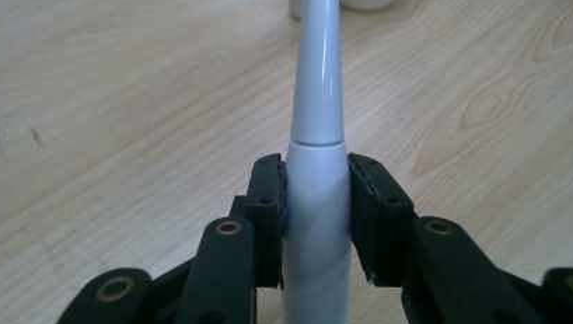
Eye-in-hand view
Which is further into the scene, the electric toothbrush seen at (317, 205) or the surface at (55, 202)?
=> surface at (55, 202)
